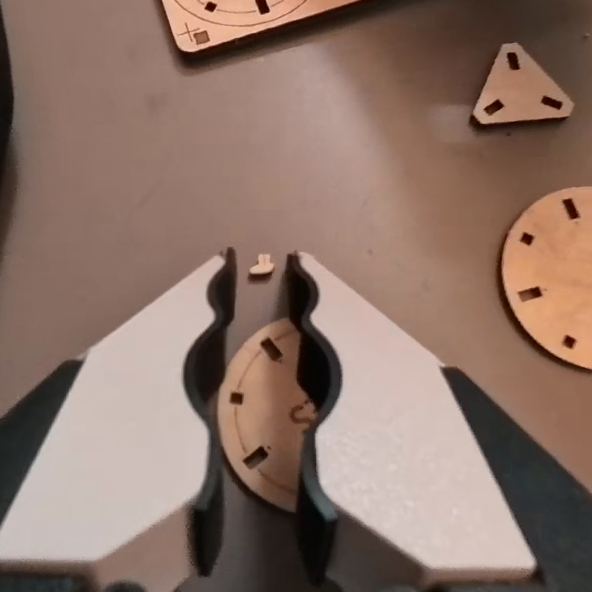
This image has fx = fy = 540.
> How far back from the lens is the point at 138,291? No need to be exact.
0.15 meters.
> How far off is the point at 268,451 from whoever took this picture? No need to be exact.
0.14 meters.
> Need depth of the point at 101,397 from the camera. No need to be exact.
0.08 meters.
